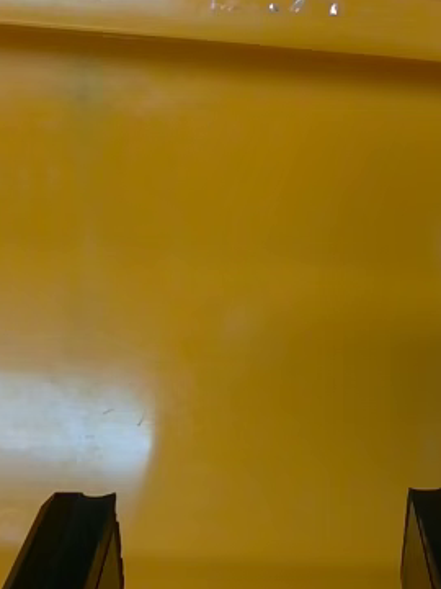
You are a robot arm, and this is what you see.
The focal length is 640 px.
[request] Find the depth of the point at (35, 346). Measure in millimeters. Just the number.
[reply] 265
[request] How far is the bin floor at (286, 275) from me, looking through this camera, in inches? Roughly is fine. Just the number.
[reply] 10
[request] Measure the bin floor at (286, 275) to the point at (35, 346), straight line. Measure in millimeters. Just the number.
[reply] 104
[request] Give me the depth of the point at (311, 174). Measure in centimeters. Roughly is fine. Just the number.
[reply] 23
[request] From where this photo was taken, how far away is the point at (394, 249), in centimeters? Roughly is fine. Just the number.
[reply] 24
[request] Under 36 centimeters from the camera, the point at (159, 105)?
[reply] yes
